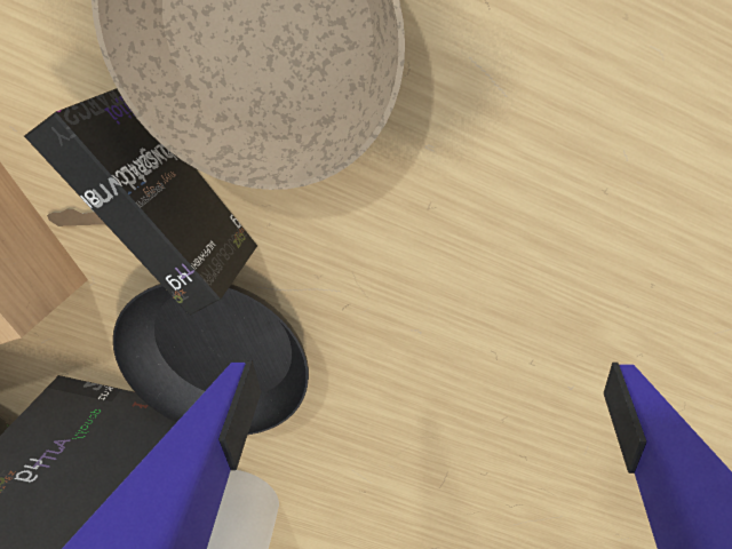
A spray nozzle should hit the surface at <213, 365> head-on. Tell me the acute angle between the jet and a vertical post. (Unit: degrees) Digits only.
0
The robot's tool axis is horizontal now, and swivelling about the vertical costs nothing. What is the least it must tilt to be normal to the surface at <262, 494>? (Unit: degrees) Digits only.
4
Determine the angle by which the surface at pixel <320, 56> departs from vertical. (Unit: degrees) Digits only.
90
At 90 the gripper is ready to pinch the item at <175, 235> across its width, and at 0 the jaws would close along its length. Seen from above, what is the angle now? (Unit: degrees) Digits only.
60
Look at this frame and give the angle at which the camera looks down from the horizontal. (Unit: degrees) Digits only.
59
